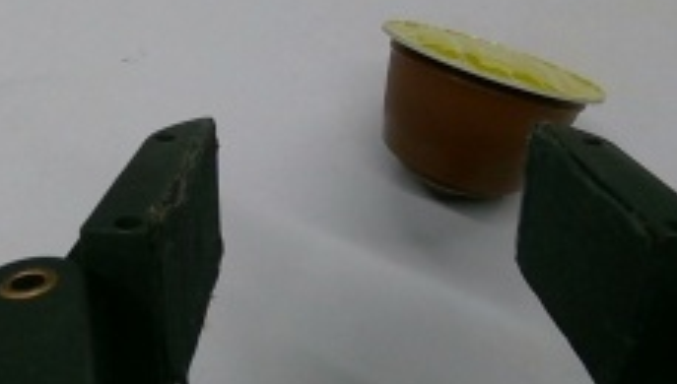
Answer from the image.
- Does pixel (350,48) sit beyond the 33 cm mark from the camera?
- No.
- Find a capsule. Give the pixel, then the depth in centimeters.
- (471,110), 13.7 cm
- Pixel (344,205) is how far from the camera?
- Pixel (344,205) lies at roughly 16.9 cm from the camera.
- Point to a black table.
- I'd need a view that shows the black table, and this one doesn't.
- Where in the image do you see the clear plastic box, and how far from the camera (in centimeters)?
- The camera can't see the clear plastic box from here.
